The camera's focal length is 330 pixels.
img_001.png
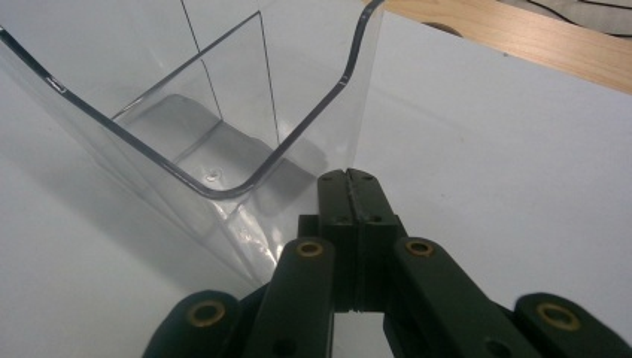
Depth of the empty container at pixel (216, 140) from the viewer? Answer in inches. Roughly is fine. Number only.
7
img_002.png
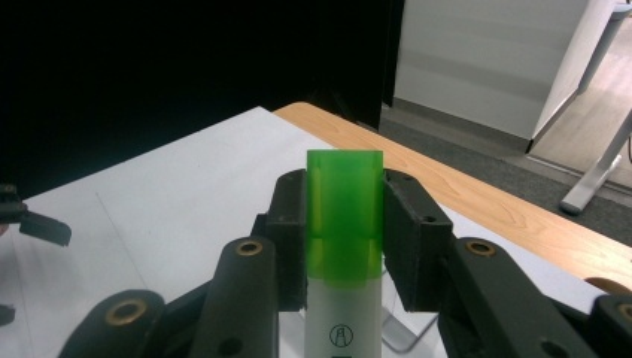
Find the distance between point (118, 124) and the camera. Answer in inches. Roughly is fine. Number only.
33
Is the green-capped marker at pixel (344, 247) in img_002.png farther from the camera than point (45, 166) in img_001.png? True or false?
False.
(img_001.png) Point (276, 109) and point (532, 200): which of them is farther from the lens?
point (276, 109)
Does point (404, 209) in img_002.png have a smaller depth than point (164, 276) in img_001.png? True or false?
True.
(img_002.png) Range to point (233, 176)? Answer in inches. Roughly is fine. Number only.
17
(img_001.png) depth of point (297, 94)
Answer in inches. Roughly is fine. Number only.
8
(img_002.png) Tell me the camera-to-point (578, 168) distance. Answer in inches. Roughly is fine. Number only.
58
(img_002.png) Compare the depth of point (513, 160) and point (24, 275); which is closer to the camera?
point (24, 275)
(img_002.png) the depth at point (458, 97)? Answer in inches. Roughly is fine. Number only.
68
